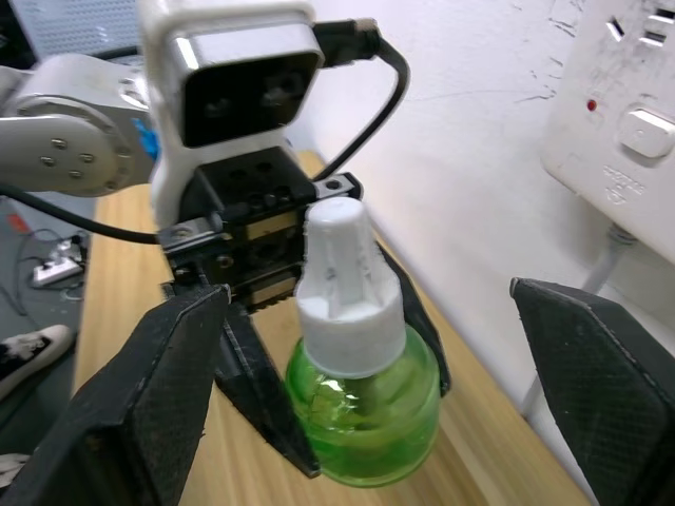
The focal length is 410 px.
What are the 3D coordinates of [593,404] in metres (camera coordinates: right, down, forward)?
(0.045, 0.027, 0.072)

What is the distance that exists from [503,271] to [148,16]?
25.7cm

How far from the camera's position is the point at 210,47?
103 mm

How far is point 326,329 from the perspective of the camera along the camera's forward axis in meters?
0.101

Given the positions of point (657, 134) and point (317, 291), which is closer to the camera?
point (317, 291)

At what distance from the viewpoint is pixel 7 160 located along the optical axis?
0.176 m

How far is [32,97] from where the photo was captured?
0.170 metres

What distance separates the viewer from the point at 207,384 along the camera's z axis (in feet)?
0.282

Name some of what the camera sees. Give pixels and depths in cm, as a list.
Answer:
- bottle (359, 412): 10.9 cm

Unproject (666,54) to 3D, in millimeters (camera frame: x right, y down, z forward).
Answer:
(100, -60, 123)

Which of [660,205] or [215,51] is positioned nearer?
[215,51]

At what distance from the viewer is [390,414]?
11.0cm

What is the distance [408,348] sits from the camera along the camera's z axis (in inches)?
4.57

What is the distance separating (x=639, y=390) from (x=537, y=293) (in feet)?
0.111

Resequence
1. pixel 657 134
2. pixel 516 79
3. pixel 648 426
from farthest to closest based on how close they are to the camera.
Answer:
pixel 516 79 > pixel 657 134 > pixel 648 426

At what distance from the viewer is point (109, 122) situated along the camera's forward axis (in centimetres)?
17.9

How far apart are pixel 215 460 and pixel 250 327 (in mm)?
163

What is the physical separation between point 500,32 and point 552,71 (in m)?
0.046
